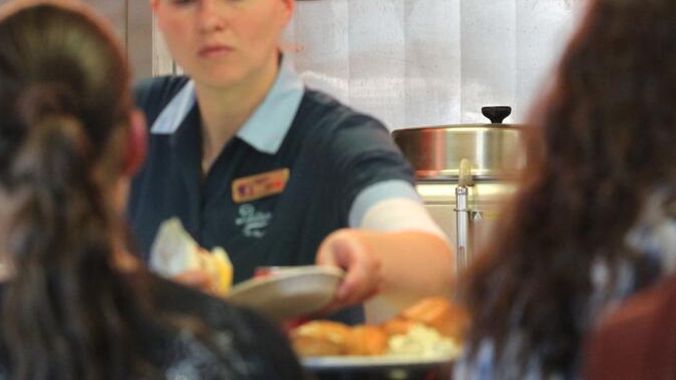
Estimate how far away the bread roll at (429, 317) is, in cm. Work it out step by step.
Edge pixels: (401, 311), (464, 334)
True size: about 7.3 cm
Apparent size = sqrt((464 - 401)^2 + (334 - 311)^2) = 67 px
Focal length: about 3260 px
Distance = focal length * true size / apparent size = 3260 * 7.3 / 67 = 355.2 cm
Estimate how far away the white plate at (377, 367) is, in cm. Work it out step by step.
Edge pixels: (304, 368), (452, 368)
True size: about 15.2 cm
Apparent size = 452 - 304 = 148 px
Distance = focal length * true size / apparent size = 3260 * 15.2 / 148 = 334.8 cm
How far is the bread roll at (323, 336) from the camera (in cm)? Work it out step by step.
Edge pixels: (288, 333), (349, 333)
True size: about 6.5 cm
Apparent size = 349 - 288 = 61 px
Distance = focal length * true size / apparent size = 3260 * 6.5 / 61 = 347.4 cm
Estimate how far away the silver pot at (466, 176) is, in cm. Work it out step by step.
Edge pixels: (400, 128), (462, 267)
True size: about 23.4 cm
Apparent size = sqrt((462 - 400)^2 + (267 - 128)^2) = 152 px
Distance = focal length * true size / apparent size = 3260 * 23.4 / 152 = 501.9 cm
